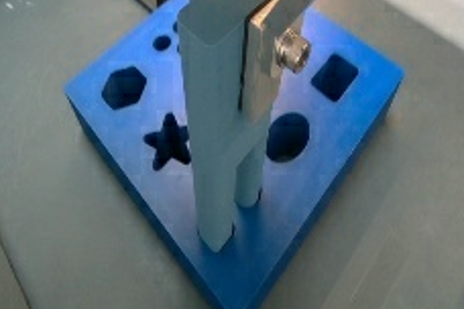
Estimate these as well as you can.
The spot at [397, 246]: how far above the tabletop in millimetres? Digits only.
0
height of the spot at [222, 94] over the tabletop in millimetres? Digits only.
165
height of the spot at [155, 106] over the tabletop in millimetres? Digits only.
49
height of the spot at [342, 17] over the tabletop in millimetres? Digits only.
0
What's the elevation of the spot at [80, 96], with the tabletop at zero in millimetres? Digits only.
49
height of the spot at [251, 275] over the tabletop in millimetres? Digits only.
49
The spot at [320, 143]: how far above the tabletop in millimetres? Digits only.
49
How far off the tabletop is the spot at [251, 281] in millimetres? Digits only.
49
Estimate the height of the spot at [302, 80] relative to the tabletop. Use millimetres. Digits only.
49
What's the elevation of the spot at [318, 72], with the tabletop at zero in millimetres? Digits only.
46
